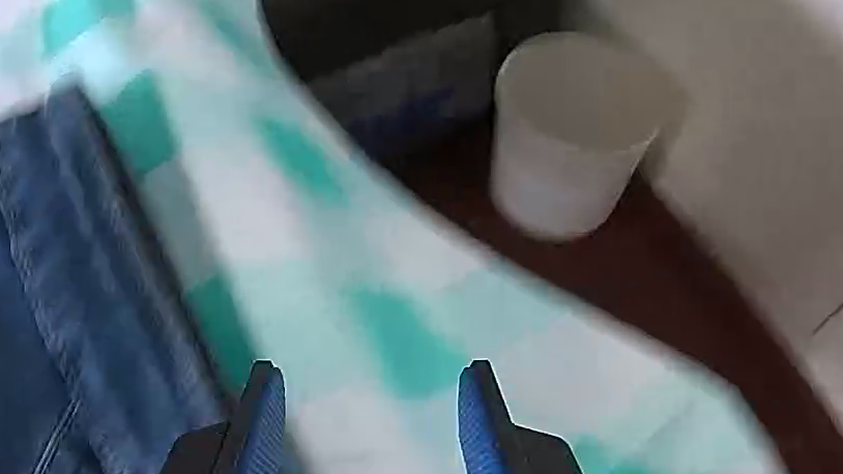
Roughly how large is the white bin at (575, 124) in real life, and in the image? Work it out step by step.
Physical size: about 29.6 cm
Opposite edges: (569, 238), (580, 34)
Size in pixels = sqrt((580 - 569)^2 + (238 - 34)^2) = 204 px
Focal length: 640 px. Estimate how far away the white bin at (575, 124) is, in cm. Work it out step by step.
Distance from the camera = focal length * physical size / size in pixels = 640 * 29.6 / 204 = 92.9 cm
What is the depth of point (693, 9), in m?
0.704
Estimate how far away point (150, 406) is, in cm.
15.9
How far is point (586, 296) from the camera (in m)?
0.887
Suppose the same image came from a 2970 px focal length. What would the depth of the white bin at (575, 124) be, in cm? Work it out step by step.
Distance from the camera = focal length * physical size / size in pixels = 2970 * 29.6 / 204 = 430.9 cm
